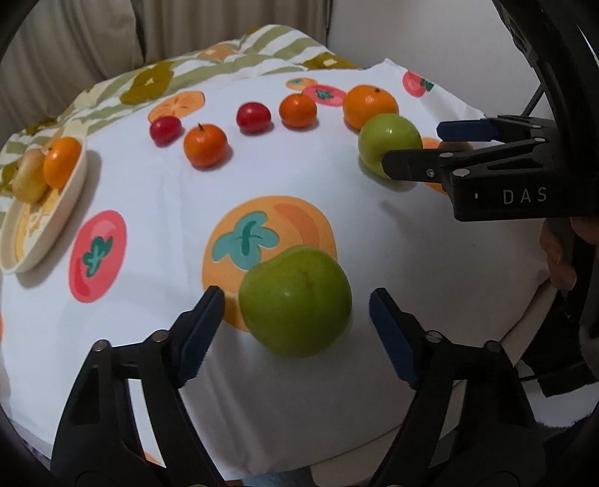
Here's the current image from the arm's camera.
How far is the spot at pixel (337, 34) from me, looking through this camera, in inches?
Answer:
36.3in
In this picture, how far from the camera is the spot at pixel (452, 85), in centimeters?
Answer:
52.7cm
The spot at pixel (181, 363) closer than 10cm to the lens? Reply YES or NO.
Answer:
YES
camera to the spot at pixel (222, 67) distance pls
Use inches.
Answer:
23.7in
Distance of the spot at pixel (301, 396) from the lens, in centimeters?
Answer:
10.1cm
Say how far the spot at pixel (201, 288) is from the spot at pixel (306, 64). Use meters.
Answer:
0.888m
